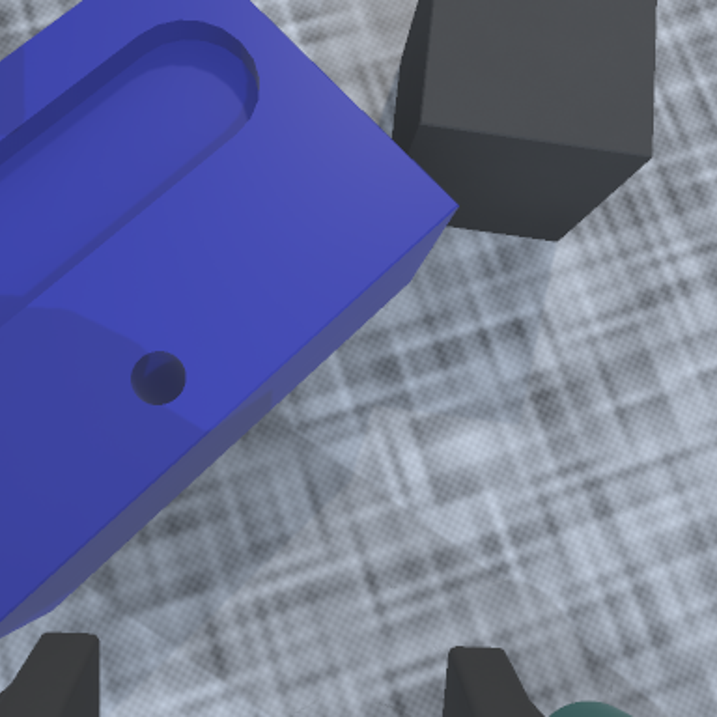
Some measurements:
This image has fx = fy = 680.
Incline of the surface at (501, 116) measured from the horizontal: 0°
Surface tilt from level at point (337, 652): 0°
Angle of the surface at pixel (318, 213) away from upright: 90°
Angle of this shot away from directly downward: 13°
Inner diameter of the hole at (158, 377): 12 millimetres
